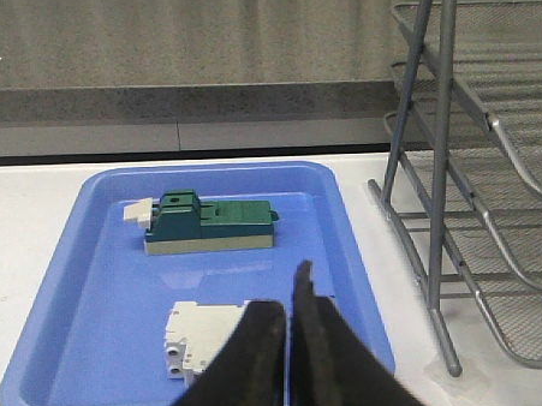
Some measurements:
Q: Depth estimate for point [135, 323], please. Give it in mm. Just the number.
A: 477
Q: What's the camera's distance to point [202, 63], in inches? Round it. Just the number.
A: 29
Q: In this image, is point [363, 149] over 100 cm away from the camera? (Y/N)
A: N.
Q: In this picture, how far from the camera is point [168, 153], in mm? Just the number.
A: 724
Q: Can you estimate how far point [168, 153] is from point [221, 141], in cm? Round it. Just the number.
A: 7
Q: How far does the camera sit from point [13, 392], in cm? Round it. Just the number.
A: 39
